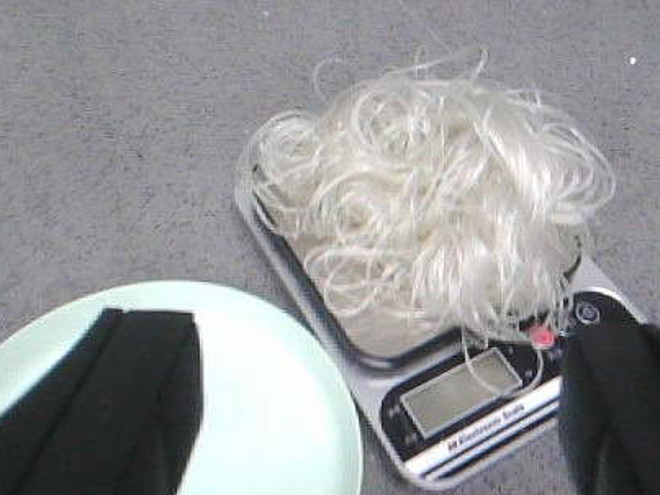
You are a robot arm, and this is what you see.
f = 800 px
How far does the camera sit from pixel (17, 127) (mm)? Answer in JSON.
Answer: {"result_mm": 505}
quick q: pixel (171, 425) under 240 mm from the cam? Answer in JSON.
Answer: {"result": true}
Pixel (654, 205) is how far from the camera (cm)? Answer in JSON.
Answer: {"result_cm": 46.9}
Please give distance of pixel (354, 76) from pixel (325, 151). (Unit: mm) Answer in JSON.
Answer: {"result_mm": 171}
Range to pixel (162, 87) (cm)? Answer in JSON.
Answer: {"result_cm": 53.1}
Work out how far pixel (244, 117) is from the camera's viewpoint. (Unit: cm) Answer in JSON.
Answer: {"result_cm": 51.4}
